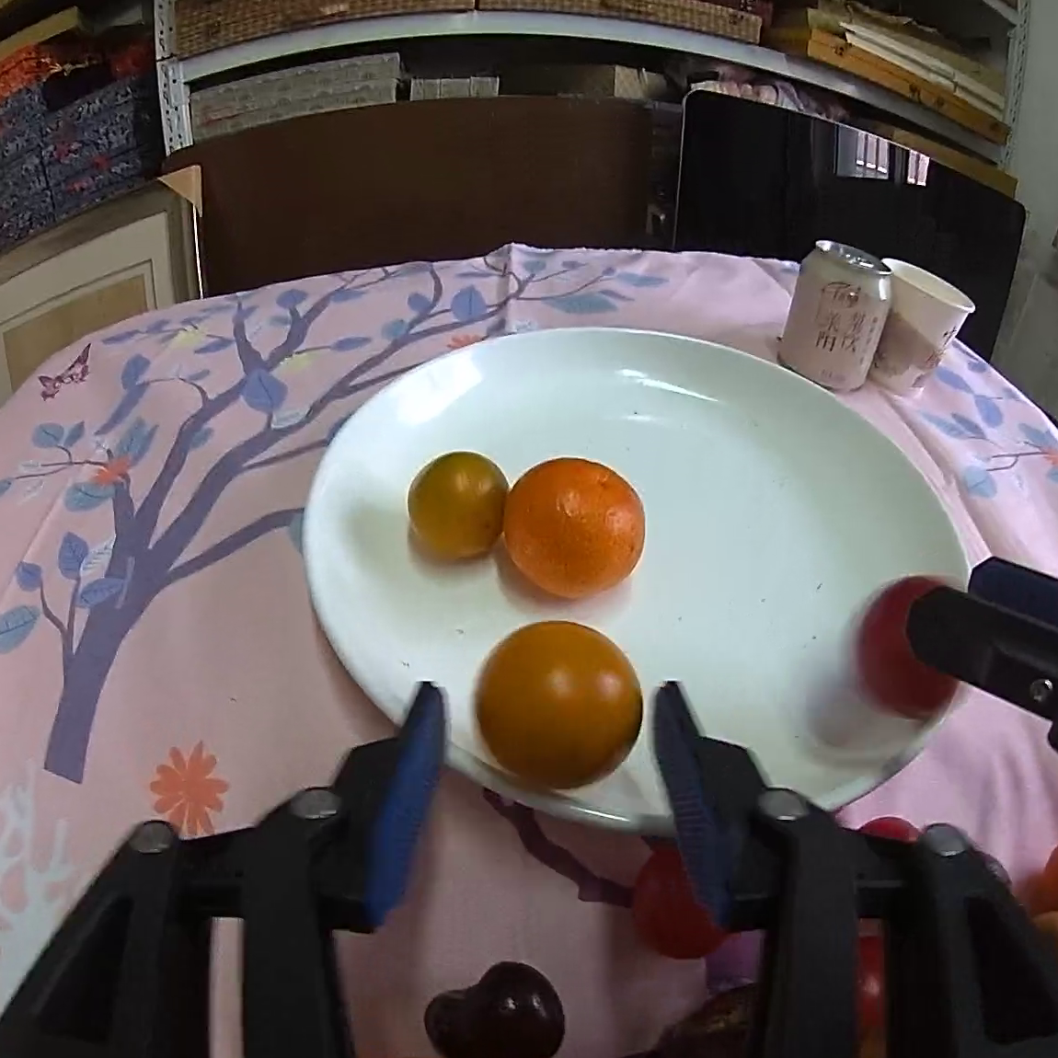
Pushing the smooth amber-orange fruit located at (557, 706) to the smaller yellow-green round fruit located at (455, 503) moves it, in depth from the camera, farther
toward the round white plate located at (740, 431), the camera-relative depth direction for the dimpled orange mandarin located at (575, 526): farther
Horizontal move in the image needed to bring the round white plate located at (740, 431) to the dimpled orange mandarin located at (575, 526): left.
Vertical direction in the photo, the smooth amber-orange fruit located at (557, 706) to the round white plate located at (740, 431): up.
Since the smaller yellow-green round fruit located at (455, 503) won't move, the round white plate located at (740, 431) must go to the left in the image to meet it.
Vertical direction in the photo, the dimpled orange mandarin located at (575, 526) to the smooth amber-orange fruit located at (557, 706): down.
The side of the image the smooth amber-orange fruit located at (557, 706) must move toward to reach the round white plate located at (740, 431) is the right.
